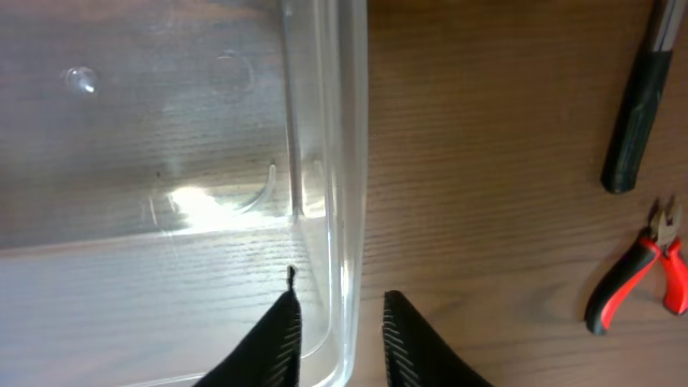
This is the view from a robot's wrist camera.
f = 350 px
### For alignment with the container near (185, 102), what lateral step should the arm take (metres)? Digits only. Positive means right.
-0.07

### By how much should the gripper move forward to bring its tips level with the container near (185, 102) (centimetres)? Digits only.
9

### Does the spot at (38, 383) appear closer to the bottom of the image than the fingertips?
yes

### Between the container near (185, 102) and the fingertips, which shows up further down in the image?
the fingertips

